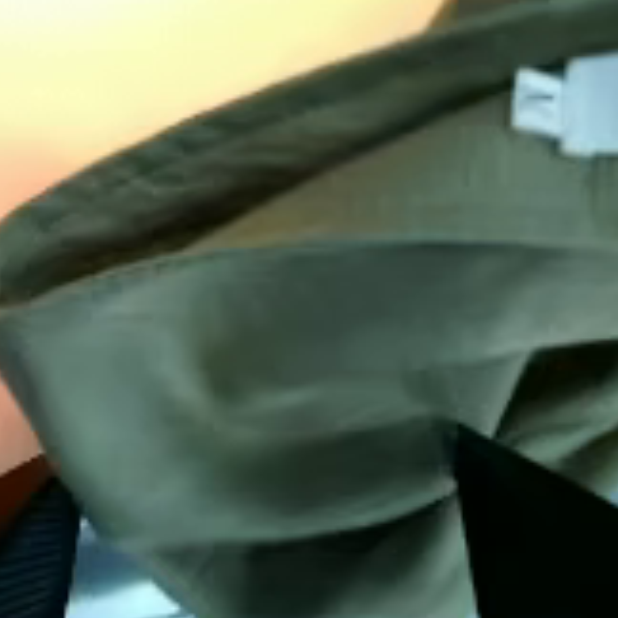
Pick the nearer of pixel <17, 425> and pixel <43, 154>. Pixel <43, 154>.
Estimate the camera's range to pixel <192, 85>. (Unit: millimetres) 143 mm.
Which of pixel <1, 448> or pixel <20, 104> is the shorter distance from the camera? Pixel <20, 104>.
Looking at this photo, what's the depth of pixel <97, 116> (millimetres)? 140 mm.
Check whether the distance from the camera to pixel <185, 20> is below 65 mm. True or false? False.
